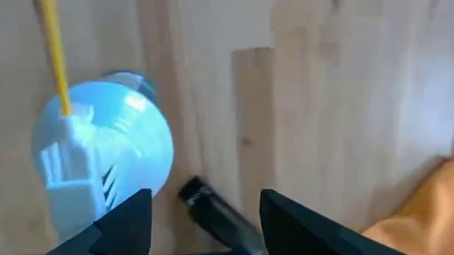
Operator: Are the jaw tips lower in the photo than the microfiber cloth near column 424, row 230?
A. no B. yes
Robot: A.
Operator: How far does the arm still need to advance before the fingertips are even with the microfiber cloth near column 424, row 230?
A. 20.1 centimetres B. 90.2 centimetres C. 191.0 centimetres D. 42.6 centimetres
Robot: A.
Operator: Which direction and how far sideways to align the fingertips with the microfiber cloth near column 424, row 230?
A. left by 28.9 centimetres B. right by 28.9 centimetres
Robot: B.
